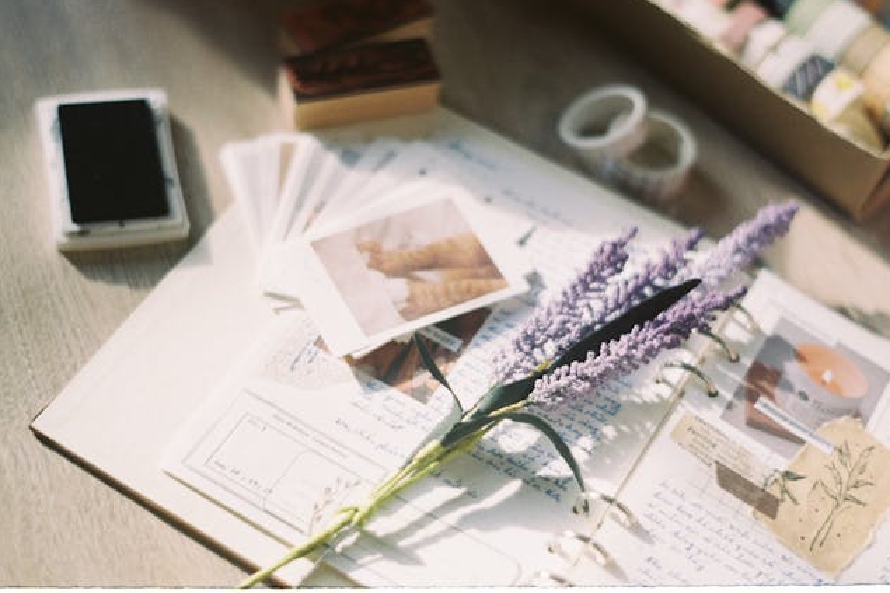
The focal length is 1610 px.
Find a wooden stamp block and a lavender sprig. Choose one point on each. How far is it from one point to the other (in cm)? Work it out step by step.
Wooden stamp block: pixel (358, 83), depth ~ 63.0 cm
Lavender sprig: pixel (684, 311), depth ~ 55.0 cm
Offset in the image plane ~ 14.4 cm
Depth offset = 63.0 - 55.0 = 8.0 cm
Straight-line distance = sqrt(offset in the image plane**2 + depth offset**2) = sqrt(14.4**2 + 8.0**2) = 16.5 cm
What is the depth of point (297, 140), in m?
0.64
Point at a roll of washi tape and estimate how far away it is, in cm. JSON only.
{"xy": [604, 125], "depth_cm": 66.6}
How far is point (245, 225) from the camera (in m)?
0.61
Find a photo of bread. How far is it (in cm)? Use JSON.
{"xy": [408, 265], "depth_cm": 60.0}
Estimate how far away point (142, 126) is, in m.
0.61
